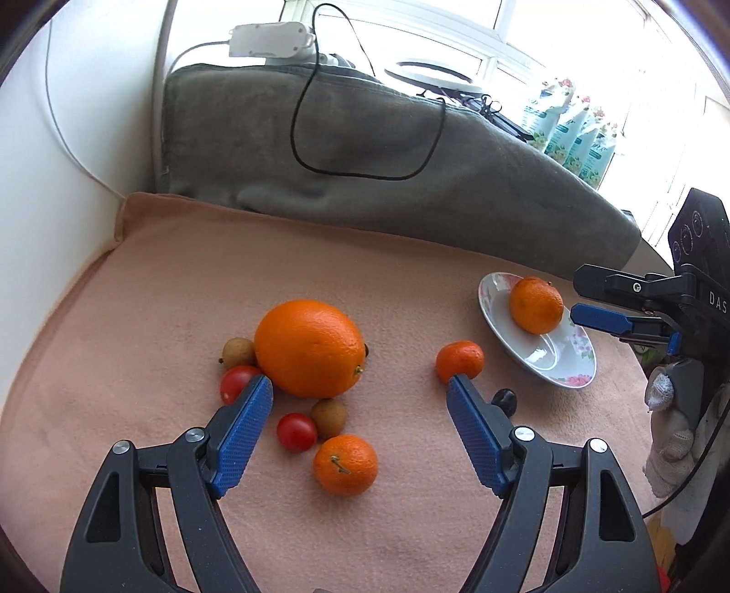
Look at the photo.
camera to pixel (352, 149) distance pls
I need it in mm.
277 mm.
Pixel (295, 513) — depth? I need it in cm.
12.6 cm.
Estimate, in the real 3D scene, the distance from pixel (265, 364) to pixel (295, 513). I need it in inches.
3.8 in.
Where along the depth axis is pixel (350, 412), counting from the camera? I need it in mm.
188 mm.
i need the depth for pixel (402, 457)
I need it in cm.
16.7 cm.
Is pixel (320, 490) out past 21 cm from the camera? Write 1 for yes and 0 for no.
0
